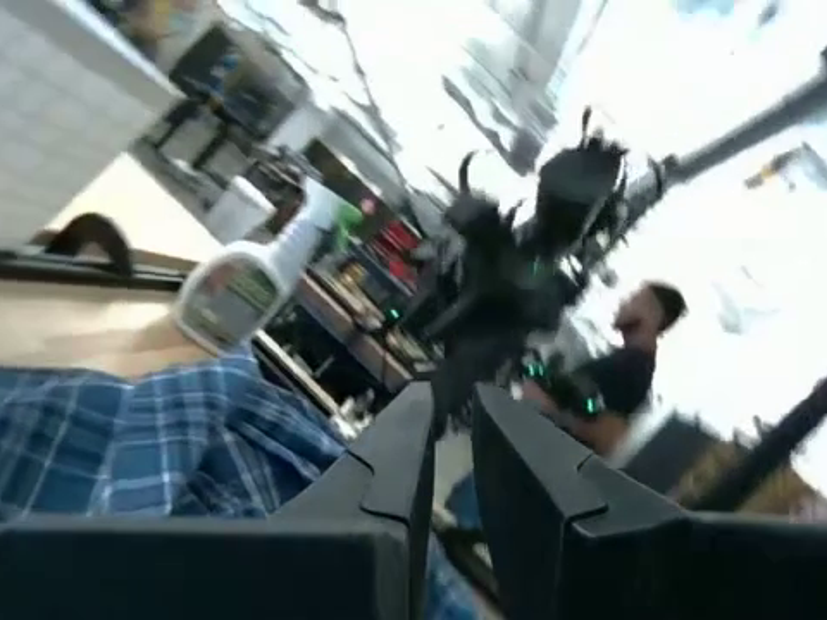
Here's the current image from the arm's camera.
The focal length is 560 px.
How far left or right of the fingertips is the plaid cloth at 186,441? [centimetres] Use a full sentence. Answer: The side offset from the fingertips to the plaid cloth at 186,441 works out to 13.0 cm left.
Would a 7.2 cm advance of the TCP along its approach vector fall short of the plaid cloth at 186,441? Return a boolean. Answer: true
